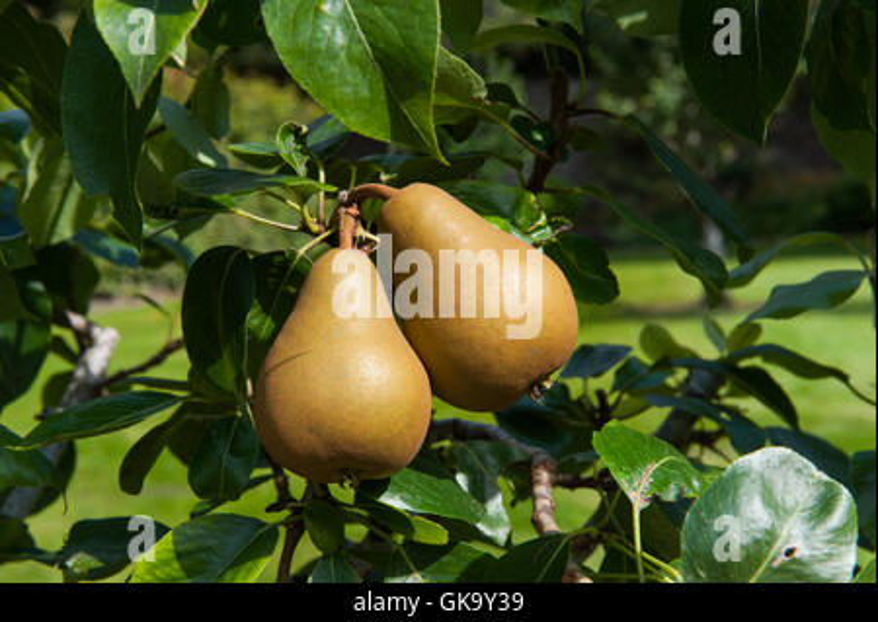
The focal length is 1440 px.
1. Tell me how wide the ripe brown pear @ column 342, row 383 is. (in centimetres) Number only.
6.3
2. How long is the green leaf @ column 104, row 125 in actual size? (in centimetres) Number only.
8.7
3. I need to know which is nearer the camera, the twig @ column 537, row 476 or the green leaf @ column 104, row 125.
green leaf
4. Width across the pear stem @ column 367, row 194, please. (in centimetres) Number only.
0.6
5. check: width of the green leaf @ column 104, row 125 < 6 cm?
yes
6. How far into the scene is the ripe brown pear @ column 342, row 383, counting from the camera? (in centimetres) Number only.
52.2
